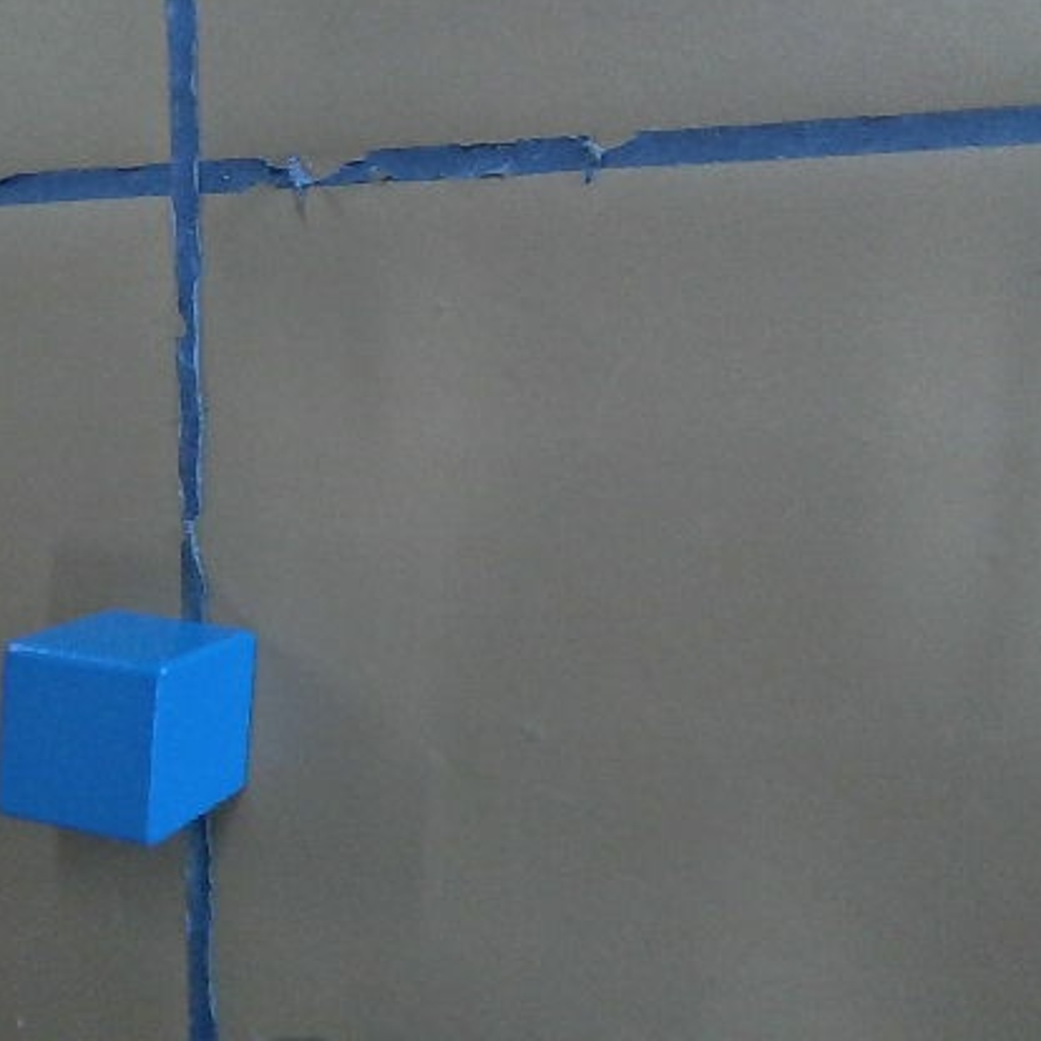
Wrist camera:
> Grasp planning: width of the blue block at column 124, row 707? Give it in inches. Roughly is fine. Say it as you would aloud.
three inches
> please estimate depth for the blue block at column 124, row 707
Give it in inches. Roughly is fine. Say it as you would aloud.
twelve inches
